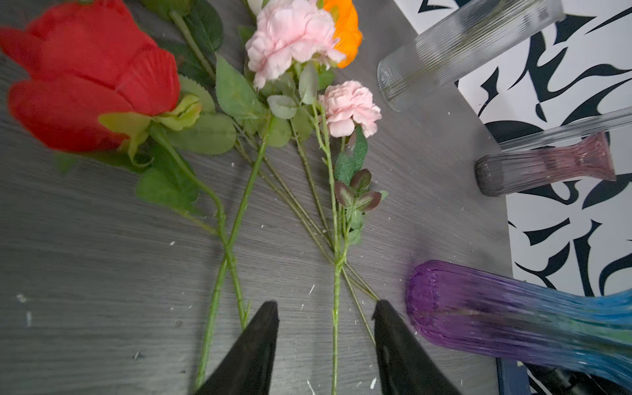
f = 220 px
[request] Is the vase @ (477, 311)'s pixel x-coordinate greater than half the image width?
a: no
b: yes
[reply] b
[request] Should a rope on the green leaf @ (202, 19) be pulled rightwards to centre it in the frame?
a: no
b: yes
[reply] b
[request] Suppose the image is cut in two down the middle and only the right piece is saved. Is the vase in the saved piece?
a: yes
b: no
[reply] a
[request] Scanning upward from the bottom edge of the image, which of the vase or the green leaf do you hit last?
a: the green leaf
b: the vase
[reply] a
